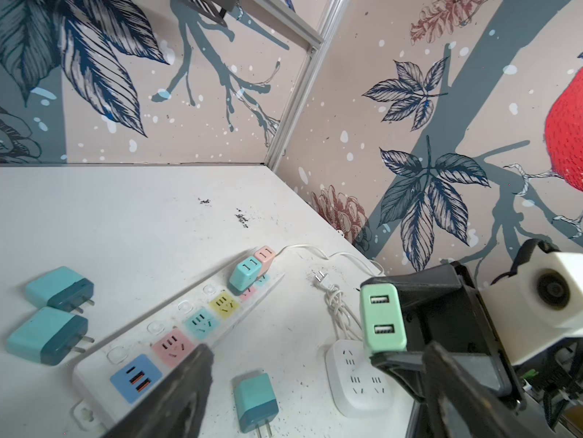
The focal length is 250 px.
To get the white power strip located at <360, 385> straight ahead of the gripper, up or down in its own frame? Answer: down
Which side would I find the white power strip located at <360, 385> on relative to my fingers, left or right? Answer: right
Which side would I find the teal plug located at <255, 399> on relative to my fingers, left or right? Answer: left
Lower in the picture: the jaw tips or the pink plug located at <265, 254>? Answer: the jaw tips
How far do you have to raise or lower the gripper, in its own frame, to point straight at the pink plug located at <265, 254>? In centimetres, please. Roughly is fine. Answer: down: 16
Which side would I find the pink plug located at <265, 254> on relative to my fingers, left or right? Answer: left
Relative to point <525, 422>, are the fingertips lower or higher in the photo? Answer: higher
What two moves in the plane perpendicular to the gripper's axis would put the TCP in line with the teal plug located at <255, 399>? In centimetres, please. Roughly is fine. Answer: left: 7 and down: 23
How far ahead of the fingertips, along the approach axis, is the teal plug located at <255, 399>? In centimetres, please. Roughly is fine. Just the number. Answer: 11
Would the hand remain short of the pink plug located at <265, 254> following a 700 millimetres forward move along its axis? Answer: nope
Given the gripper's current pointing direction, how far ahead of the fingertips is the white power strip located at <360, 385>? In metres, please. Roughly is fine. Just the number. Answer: 0.16
